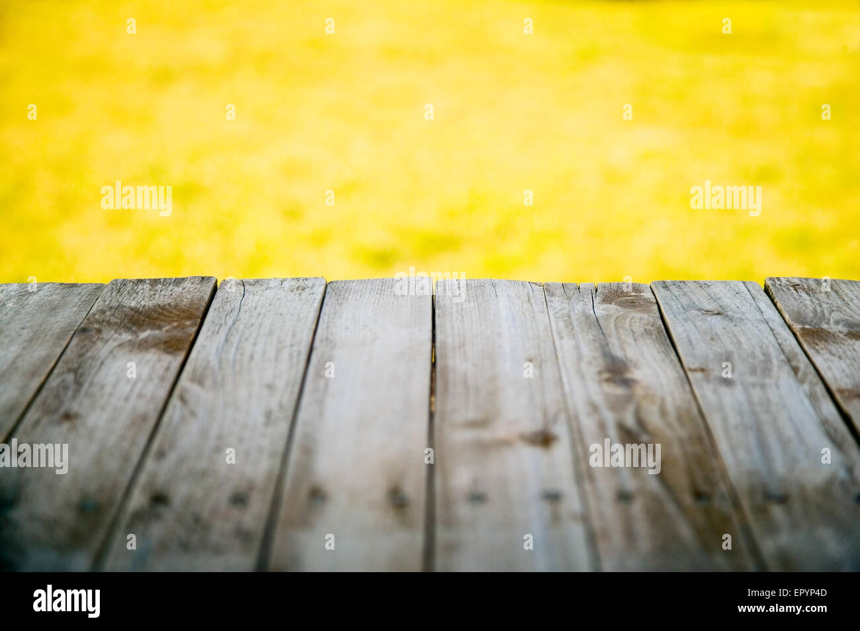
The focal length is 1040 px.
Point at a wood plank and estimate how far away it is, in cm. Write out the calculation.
Pixel: (217, 420)
Opposite edges: (169, 570), (284, 278)
Size in the image = √((284 − 169)² + (570 − 278)²) = 314 px
Actual size ≈ 34.0 cm
Distance = focal length × actual size ÷ size in the image = 1040 × 34.0 ÷ 314 = 112.6 cm
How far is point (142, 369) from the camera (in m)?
1.235
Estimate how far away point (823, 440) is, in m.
1.130
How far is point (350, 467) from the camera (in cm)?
108.1
